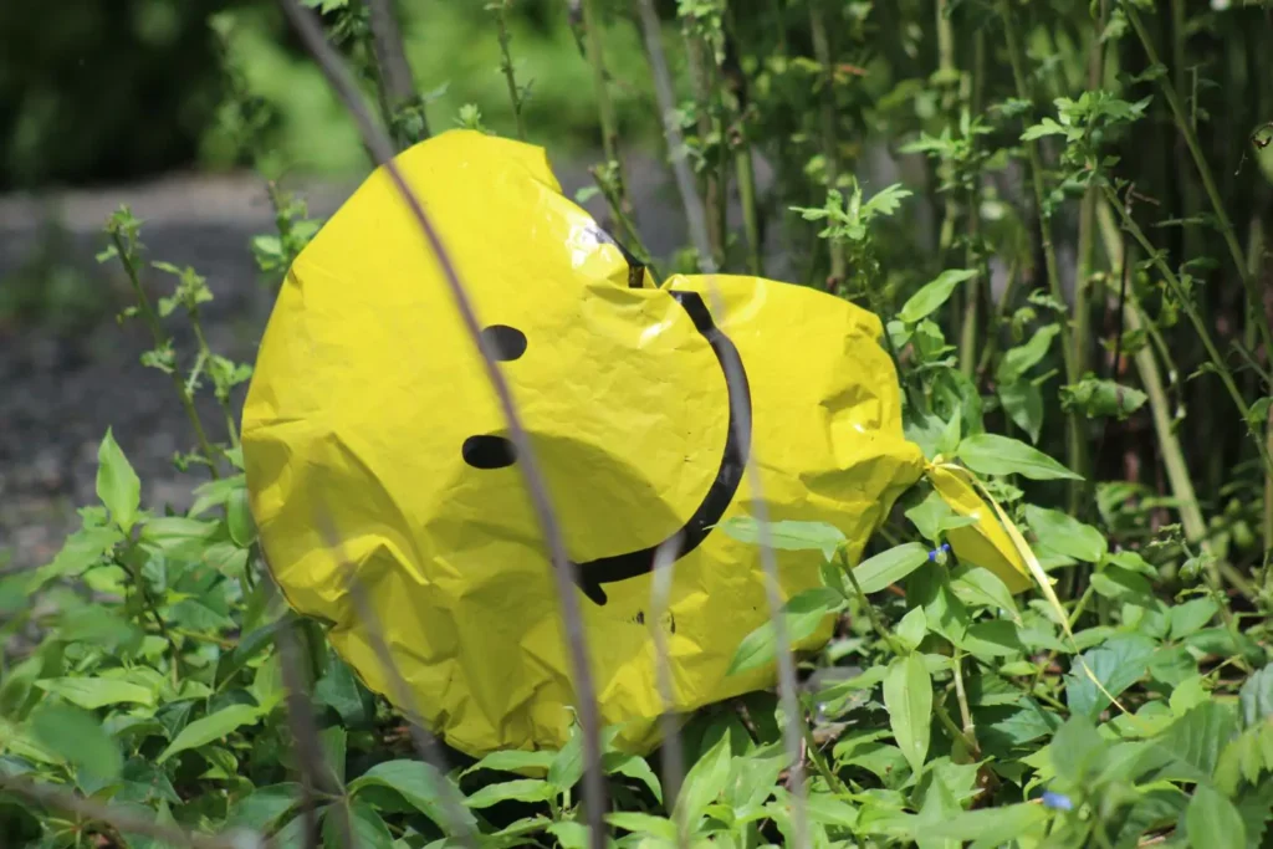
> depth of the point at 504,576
~113.1 cm
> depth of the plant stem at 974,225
~136.0 cm
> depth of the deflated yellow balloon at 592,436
~112.0 cm
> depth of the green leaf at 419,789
~109.2 cm
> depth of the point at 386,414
~112.3 cm
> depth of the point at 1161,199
~143.1 cm
